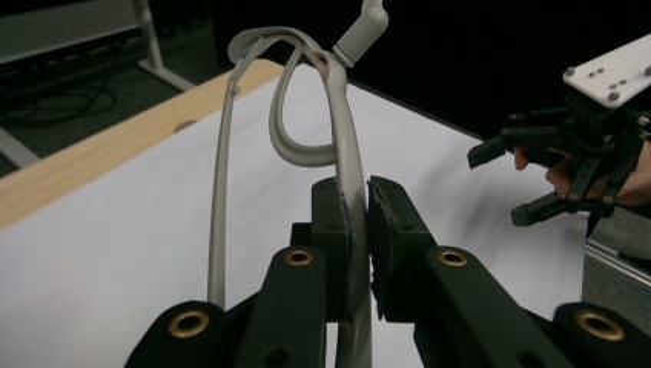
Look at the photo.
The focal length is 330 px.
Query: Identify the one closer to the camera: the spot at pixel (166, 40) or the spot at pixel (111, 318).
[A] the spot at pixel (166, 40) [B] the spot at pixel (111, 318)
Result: B
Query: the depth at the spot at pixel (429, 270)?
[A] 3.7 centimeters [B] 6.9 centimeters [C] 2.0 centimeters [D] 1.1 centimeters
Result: B
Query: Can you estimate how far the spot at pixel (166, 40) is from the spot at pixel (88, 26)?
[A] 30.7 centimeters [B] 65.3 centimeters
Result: B
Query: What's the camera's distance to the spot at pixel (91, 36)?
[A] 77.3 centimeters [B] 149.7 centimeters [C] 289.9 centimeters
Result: B
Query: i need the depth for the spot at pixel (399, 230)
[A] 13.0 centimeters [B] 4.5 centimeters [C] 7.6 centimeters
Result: C
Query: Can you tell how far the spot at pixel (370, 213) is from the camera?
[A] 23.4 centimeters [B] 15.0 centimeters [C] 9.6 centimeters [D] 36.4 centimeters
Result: C
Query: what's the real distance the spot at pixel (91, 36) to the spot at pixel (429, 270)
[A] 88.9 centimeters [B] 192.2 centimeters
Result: B
